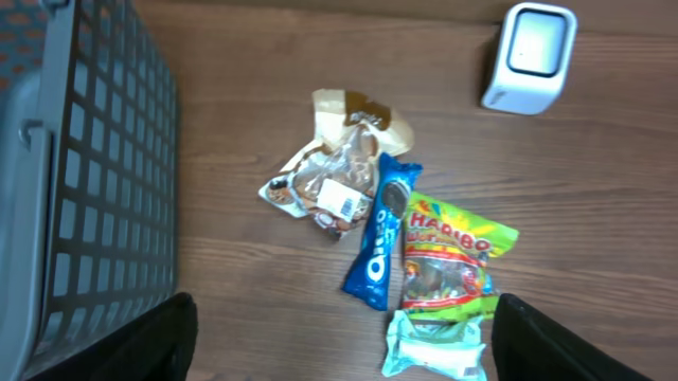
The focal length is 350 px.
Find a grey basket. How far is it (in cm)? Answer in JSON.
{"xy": [90, 109], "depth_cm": 26.5}
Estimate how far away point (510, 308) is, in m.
0.083
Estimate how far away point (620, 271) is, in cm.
45.3
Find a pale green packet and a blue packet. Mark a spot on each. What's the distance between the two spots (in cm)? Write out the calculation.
Pale green packet: at (439, 347), depth ~ 38.5 cm
Blue packet: at (366, 285), depth ~ 41.4 cm
Gap across the image ~ 10.2 cm
Depth gap = 41.4 - 38.5 = 2.9 cm
Distance = sqrt(gap across the image**2 + depth gap**2) = sqrt(10.2**2 + 2.9**2) = 10.6 cm
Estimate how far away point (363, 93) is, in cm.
51.6
